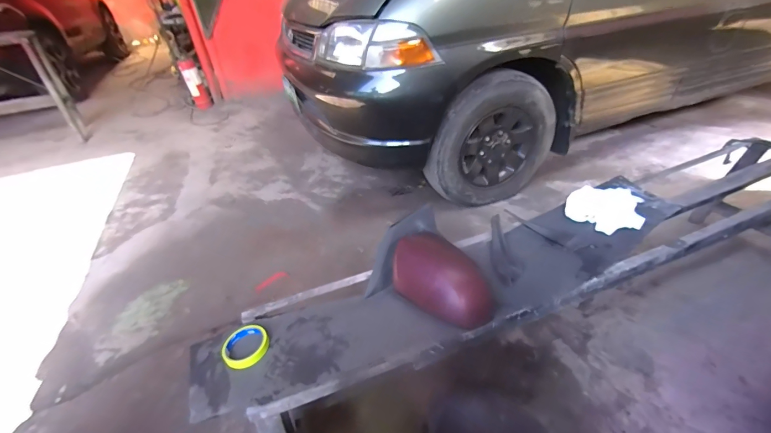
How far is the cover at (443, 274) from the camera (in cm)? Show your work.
Opposite edges: (395, 249), (492, 317)
True size ≈ 25.9 cm
Size in pixels = √((492 - 395)² + (317 - 249)²) = 118 px
Focal length ≈ 350 px
Distance from the camera = focal length × true size / size in pixels = 350 × 25.9 / 118 = 76.8 cm
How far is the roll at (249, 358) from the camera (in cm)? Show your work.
Opposite edges: (221, 347), (269, 346)
True size ≈ 9.8 cm
Size in pixels = √((269 - 221)² + (347 - 346)²) = 48 px
Distance from the camera = focal length × true size / size in pixels = 350 × 9.8 / 48 = 71.5 cm
